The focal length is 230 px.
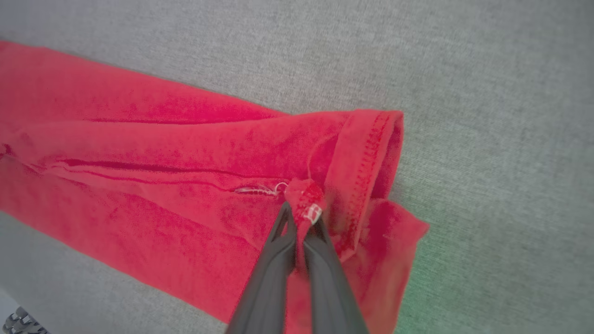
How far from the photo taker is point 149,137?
14.0 cm

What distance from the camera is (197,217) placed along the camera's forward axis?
12.9cm

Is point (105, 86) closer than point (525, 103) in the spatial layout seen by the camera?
No

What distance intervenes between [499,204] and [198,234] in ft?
0.530

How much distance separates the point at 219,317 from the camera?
12.7cm

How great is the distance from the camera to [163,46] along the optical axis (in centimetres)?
15.8

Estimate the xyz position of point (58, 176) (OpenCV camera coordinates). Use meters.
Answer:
(-0.169, 0.008, 0.155)

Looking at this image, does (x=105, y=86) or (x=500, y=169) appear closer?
(x=500, y=169)

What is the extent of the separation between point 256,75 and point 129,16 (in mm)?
126

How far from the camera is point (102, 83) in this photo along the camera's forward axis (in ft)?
0.511

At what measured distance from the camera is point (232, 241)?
0.128 m

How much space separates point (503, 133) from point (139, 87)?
217 mm

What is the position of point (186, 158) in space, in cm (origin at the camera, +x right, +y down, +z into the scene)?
(-6.5, -0.4, 13.5)

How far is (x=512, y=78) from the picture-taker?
11.9 centimetres

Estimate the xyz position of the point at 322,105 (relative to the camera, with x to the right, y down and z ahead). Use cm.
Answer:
(1.6, -3.5, 13.2)

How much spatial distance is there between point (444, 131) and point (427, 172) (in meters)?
0.024

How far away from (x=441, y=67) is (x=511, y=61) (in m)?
0.038

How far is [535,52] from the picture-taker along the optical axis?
119 millimetres

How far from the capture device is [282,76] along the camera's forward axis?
138 millimetres

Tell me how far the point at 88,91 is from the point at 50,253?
12.8 cm

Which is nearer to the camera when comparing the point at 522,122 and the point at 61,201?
the point at 522,122
